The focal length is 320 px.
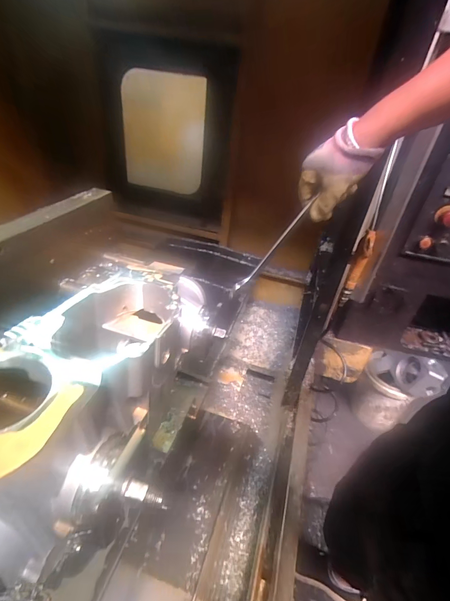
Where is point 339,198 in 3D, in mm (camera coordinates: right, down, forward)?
(170, -152, 472)

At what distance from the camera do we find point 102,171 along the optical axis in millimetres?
1955

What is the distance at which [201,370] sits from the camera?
972 millimetres

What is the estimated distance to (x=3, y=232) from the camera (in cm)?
41.0

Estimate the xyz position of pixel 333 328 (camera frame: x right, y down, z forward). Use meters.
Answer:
(0.351, 0.091, 1.025)

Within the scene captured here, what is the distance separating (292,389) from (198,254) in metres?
0.934

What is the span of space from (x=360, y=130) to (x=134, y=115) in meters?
1.556

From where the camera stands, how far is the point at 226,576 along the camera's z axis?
0.736 metres

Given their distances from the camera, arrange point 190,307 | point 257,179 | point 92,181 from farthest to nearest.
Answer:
point 92,181
point 257,179
point 190,307

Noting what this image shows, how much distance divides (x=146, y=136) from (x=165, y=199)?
16.54 inches

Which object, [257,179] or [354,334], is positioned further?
[257,179]

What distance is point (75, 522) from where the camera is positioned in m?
0.295

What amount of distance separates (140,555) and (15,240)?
736 millimetres

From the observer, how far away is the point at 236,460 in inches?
39.33

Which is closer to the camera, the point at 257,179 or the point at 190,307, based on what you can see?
the point at 190,307

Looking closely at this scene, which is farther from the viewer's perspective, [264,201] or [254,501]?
[264,201]

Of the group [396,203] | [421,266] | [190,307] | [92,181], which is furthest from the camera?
[92,181]

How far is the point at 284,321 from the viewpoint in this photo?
1884 mm

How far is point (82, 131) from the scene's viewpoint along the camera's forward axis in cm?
166.3

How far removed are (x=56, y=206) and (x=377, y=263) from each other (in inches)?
24.27

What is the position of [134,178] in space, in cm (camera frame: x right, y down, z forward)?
(-58.2, -78.3, 203.7)

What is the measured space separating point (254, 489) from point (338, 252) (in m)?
0.720

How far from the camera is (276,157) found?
1569mm
